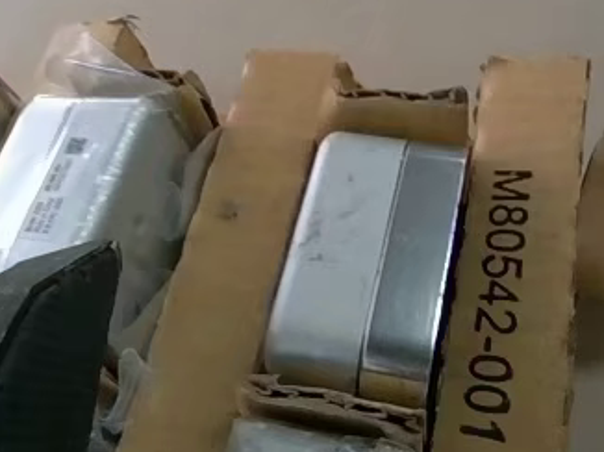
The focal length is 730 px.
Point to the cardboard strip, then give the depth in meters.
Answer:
(523, 325), 0.102 meters

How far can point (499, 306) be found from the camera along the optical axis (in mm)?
105

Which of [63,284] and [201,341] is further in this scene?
[201,341]

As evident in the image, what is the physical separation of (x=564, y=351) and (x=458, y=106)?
40 millimetres

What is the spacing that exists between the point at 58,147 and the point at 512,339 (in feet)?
0.24

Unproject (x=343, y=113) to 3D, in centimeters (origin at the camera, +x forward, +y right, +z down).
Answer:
(12.0, 0.7, -1.8)

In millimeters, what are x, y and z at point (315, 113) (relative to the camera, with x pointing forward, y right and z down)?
(126, 2, -19)

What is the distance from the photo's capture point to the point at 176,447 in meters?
0.10

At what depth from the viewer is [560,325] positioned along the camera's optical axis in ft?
0.33

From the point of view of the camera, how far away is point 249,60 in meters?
0.14

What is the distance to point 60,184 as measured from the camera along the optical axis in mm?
112

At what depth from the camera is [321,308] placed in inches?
3.95

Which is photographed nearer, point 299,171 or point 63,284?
point 63,284

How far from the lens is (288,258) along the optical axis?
0.354 feet

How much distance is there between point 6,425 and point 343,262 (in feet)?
0.17

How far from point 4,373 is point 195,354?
0.04m

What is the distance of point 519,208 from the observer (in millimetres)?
111

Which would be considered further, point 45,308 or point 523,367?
point 523,367
